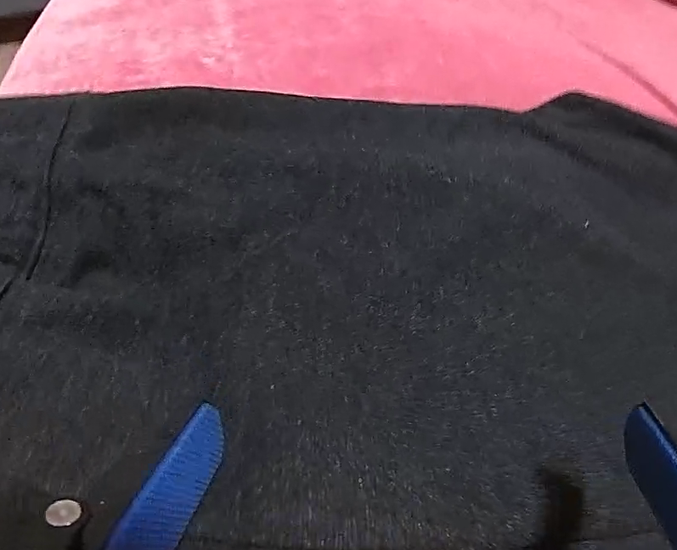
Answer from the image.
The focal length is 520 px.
Relative to the camera, point (194, 59) sits at a depth of 314 millimeters.
Measured from the camera, point (49, 12) is 368 millimeters away.
From the viewpoint of this photo, point (354, 188) is 213 millimeters away.
Between point (233, 0) and point (292, 180), the lens is nearest to point (292, 180).
From the lens, point (269, 386) is about 155 millimeters away.
Point (251, 188) appears at a camera distance of 204 millimeters.
The 3D distance between point (354, 188) and point (251, 188) comes to 42 millimeters.
